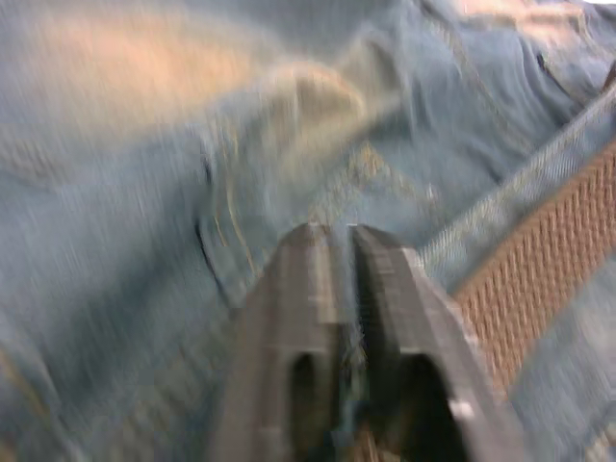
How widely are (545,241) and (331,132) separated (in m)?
0.09

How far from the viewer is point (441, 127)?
18.3 cm

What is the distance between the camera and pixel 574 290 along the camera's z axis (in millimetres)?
137

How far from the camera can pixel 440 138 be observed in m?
0.18

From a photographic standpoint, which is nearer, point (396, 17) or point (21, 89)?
point (21, 89)

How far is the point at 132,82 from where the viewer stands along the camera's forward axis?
15.6 cm

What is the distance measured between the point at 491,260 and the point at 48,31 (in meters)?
0.20

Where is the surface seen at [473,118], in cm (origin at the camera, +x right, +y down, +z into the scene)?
(8.4, -5.7, 19.2)

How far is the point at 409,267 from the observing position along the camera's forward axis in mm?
71

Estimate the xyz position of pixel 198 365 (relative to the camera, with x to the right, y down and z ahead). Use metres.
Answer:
(-0.028, 0.034, 0.096)

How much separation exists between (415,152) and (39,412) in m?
0.16

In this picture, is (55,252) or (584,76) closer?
(55,252)

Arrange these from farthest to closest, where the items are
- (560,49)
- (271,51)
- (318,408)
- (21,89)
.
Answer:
(560,49)
(271,51)
(21,89)
(318,408)

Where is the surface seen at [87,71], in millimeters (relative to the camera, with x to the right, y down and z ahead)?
(-90, -65, 153)

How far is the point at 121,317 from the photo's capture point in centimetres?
9.7

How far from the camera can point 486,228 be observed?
126 millimetres

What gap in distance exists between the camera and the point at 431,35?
22.0 cm

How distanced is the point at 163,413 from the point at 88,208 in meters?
0.06

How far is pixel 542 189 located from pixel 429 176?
0.147 ft

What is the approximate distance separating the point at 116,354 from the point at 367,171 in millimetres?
110

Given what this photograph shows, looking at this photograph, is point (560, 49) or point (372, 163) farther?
point (560, 49)

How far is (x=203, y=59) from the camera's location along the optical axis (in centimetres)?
17.2

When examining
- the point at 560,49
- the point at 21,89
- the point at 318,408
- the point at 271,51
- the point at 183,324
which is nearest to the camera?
the point at 318,408
